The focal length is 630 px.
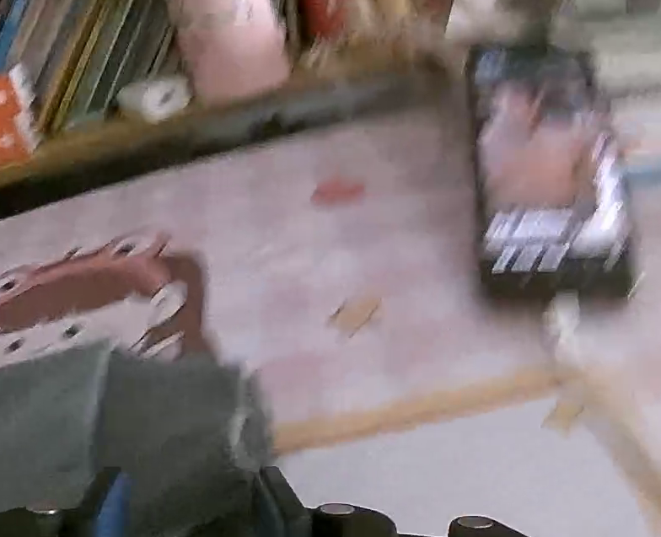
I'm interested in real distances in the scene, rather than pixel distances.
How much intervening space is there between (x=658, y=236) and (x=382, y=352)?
0.173 m

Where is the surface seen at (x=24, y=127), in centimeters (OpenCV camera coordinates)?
(-26.4, -13.1, 50.1)

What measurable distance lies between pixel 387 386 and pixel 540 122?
0.519 ft

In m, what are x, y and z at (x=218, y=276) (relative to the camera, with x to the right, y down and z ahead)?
(-0.062, 0.005, 0.347)

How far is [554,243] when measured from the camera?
0.272 metres

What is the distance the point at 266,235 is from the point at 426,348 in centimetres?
14.5

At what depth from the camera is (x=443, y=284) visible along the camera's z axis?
0.306 meters

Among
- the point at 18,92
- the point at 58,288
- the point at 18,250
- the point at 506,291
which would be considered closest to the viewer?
the point at 506,291

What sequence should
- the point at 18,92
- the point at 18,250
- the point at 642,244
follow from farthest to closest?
the point at 18,92 > the point at 18,250 > the point at 642,244

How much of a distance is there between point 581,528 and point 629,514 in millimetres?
19

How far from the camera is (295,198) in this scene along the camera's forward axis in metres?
0.416

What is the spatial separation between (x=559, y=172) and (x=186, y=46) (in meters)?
0.325

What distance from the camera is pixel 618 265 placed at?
0.257 m

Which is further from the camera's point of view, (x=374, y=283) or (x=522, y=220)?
(x=374, y=283)

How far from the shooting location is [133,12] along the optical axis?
0.518 metres

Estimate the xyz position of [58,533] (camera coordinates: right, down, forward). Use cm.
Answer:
(-4.0, 4.0, 8.2)

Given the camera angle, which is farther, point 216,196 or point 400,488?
point 216,196

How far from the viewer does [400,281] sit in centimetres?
31.4

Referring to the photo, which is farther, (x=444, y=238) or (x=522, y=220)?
(x=444, y=238)

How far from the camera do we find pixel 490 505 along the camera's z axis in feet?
0.645

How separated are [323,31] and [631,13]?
0.289m

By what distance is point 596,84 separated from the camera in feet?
1.000

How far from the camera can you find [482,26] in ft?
1.237
